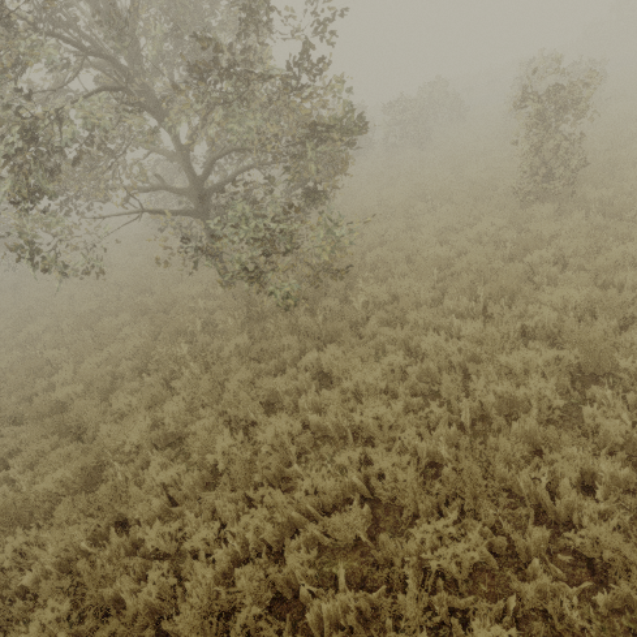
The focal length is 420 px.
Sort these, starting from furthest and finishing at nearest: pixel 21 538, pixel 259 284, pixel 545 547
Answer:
pixel 259 284
pixel 21 538
pixel 545 547

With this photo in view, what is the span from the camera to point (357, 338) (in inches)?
294

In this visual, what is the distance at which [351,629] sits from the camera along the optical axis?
387cm

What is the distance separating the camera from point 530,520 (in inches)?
156

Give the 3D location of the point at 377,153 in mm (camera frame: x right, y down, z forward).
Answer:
(3153, -8853, 21825)

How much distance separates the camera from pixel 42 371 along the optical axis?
1049 centimetres

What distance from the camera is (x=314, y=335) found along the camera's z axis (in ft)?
27.4

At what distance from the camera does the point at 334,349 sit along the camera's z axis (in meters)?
7.02

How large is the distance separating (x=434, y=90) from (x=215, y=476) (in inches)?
929

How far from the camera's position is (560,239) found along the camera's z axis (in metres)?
8.11

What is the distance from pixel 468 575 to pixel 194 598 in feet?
8.80

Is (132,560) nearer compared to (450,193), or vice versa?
(132,560)

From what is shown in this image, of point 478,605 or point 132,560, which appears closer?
point 478,605

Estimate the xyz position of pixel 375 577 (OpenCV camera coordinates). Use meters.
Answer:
(0.57, 2.55, 4.18)

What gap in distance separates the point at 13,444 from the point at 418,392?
7.33 meters

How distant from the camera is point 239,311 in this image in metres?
9.36

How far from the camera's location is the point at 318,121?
7468mm

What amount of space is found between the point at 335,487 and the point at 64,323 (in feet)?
36.7

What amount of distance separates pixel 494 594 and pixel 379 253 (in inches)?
288

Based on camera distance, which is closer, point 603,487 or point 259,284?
point 603,487

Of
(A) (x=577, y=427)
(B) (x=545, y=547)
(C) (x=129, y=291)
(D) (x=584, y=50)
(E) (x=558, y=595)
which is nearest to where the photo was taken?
(E) (x=558, y=595)

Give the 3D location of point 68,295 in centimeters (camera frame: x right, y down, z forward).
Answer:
(-950, -94, 1611)

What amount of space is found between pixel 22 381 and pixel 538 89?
2180 centimetres
